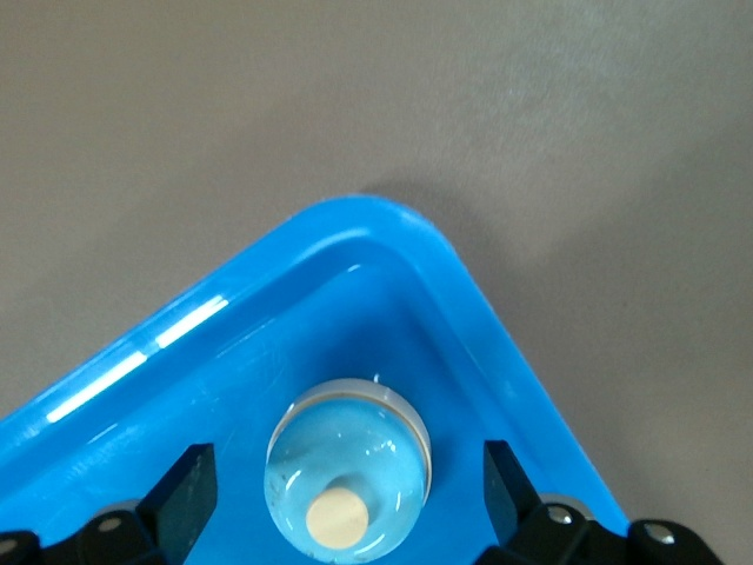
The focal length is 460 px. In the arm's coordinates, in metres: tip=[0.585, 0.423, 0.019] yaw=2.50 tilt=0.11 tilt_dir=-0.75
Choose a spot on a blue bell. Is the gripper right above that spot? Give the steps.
Blue bell: pixel (350, 474)
Going straight down, the gripper lands at: (349, 450)
Error right in the picture ≈ 0.002 m
Error up in the picture ≈ -0.003 m
Picture right, in the arm's axes = (cos(yaw), sin(yaw)) = (cos(2.50), sin(2.50)) = (-0.801, 0.598)
Picture up, in the arm's axes = (-sin(yaw), cos(yaw)) = (-0.598, -0.801)
Move = error right × picture right + error up × picture up = 0.002 × (-0.801, 0.598) + (-0.003) × (-0.598, -0.801) = (0.000, 0.004) m
Goal = tip + move = (0.585, 0.423) + (0.000, 0.004) = (0.585, 0.427) m
Length of the move = √(0.000² + 0.004²) = 0.004 m
Lined up (within 0.02 m)? 0.004 < 0.02, so yes
